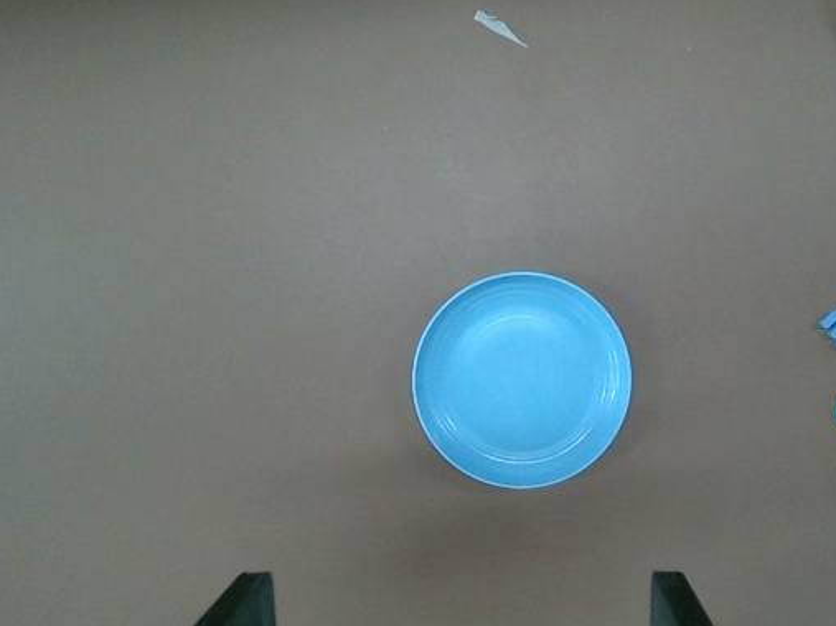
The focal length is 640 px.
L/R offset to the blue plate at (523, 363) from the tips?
right by 2.7 centimeters

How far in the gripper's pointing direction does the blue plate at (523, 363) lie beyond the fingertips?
about 43.0 centimeters

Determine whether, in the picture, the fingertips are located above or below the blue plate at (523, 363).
below

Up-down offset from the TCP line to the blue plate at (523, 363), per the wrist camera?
up by 0.8 centimeters

